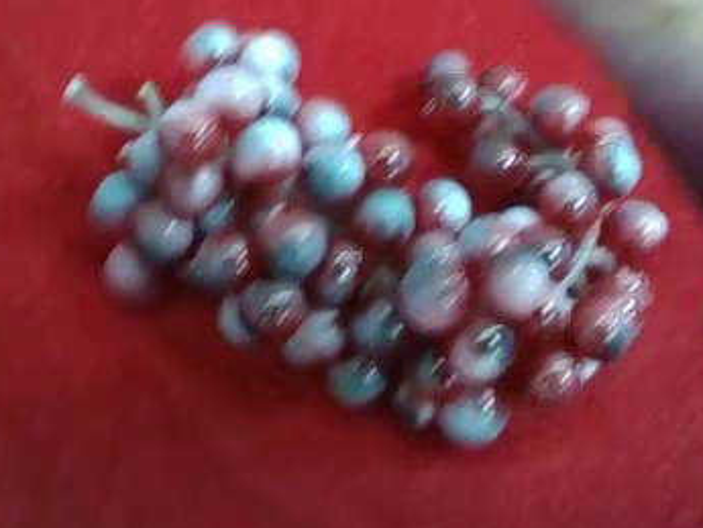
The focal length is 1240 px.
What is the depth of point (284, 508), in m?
0.349
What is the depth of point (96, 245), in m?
0.386
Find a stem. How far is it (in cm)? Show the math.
Location: (80, 94)
Opposite edges: (67, 85), (142, 130)
Size in pixels = sqrt((142 - 67)^2 + (130 - 85)^2) = 87 px
Physical size ≈ 2.8 cm
Distance from the camera = focal length * physical size / size in pixels = 1240 * 2.8 / 87 = 39.9 cm
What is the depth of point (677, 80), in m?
0.187
